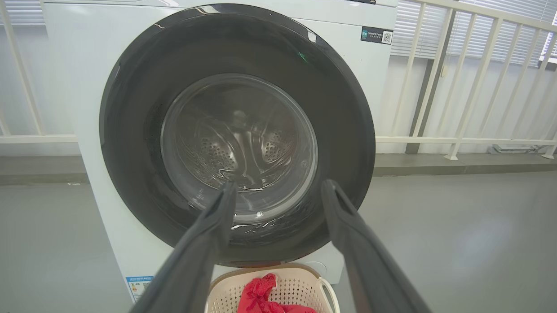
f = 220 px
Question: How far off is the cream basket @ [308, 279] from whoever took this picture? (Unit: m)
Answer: Roughly 0.588m

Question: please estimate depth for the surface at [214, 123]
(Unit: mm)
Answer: Roughly 483mm

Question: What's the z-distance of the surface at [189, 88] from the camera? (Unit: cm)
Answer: Roughly 41.3cm

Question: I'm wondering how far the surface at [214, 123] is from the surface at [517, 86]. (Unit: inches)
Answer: Roughly 90.8in

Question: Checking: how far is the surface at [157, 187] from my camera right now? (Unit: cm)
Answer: Roughly 45.1cm

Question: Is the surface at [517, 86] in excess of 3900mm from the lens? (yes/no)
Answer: No

